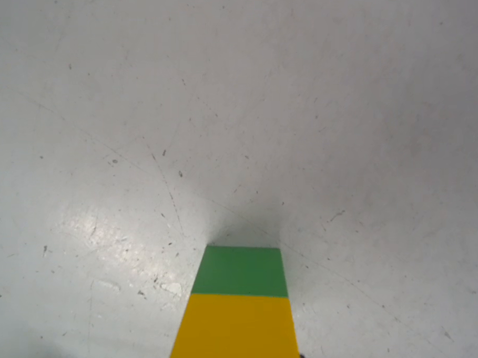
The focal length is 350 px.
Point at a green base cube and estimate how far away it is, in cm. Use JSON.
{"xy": [240, 273], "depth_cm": 12.2}
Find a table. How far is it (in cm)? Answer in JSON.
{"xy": [234, 56], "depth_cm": 12.8}
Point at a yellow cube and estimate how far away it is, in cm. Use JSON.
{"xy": [234, 335], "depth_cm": 9.2}
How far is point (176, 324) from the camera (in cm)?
15.3
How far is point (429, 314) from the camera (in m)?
0.144
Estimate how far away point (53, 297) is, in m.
0.153
